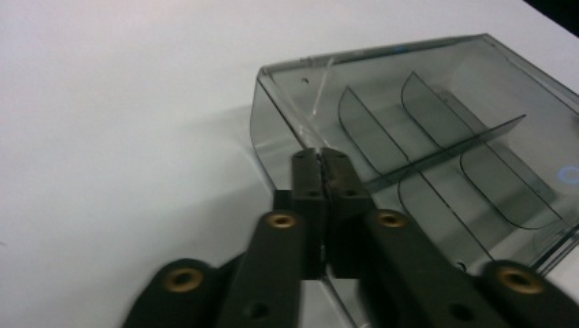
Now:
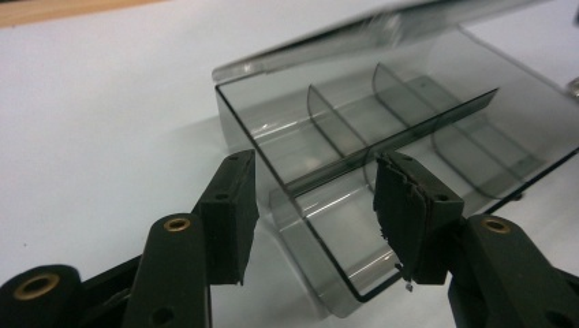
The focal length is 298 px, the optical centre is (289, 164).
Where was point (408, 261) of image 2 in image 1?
on the gripper
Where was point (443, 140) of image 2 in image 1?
[468, 160]
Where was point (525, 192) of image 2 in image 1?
moved
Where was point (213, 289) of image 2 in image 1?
hidden
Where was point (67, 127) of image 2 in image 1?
[64, 101]
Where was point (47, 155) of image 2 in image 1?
[39, 132]
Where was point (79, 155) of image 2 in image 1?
[80, 136]
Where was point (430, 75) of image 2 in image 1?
[451, 92]
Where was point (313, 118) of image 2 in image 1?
[341, 123]
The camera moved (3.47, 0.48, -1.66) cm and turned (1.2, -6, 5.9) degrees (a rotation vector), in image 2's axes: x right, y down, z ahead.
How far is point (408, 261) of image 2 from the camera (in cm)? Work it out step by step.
Same point in image 1: it moves with the camera, so can't triangulate
Depth by eye ≈ 8.0 cm
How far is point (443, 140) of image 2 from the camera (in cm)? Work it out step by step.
Same point in image 1: (468, 160)
Lens distortion: small
Corrected for the turn = (468, 160) rotated by (-1.2, 6, -5.9) degrees = (512, 145)
Disparity in x = 512 - 443 = 69 px
Pixels from centre = 512 - 289 = 223 px
Depth = (focal length * move right - pixels from centre * move ahead) / disparity = (298 * 3.47 - 223 * (-1.66)) / 69 = (1034.06 - (-370.18)) / 69 = 1404.24 / 69 = 20.4 cm
